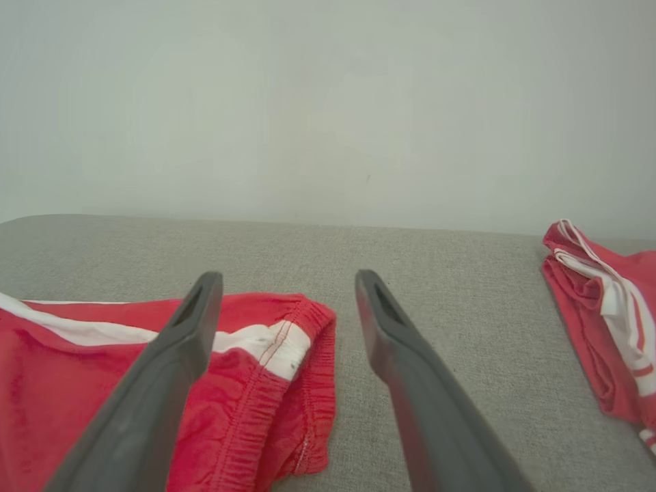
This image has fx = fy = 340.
Query: Tell me: the point at (502, 342) or the point at (482, 158), which is nearer the camera?
Result: point at (502, 342)
Query: From this vantage point, how far off is the point at (61, 74)? (Unit: mm) Roughly is fine. Just the number.
Result: 465
Query: Checking: how far is the point at (602, 223) from the point at (482, 158)? (Unit: mm) Roughly is fine. Just the number.
Result: 180
